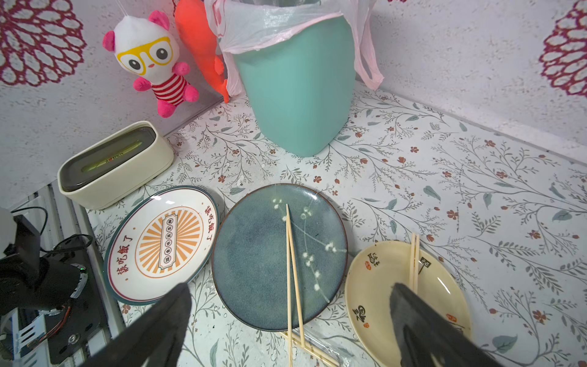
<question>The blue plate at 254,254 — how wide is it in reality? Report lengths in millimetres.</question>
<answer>208 mm</answer>
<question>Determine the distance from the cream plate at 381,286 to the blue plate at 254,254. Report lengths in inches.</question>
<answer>7.8 in</answer>
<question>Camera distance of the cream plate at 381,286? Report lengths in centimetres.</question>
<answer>29.9 cm</answer>
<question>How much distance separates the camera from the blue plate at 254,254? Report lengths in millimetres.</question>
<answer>340 mm</answer>
